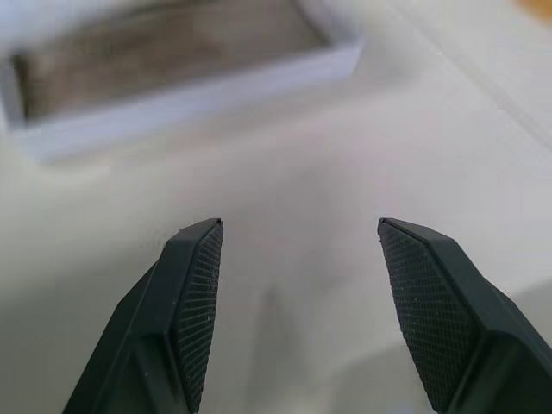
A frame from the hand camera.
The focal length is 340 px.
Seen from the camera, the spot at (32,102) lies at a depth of 185mm.
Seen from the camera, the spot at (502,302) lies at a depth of 61mm.
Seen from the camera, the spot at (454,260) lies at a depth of 71mm.
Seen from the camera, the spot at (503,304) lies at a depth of 61mm.
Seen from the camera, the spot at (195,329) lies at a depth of 69mm.
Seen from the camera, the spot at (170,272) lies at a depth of 69mm.
